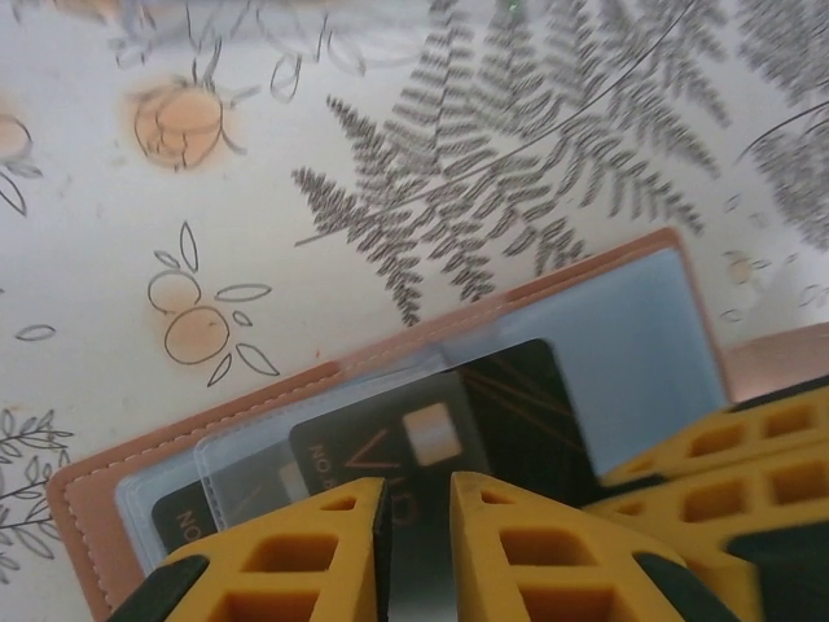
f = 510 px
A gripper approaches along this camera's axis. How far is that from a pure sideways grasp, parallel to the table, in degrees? 70
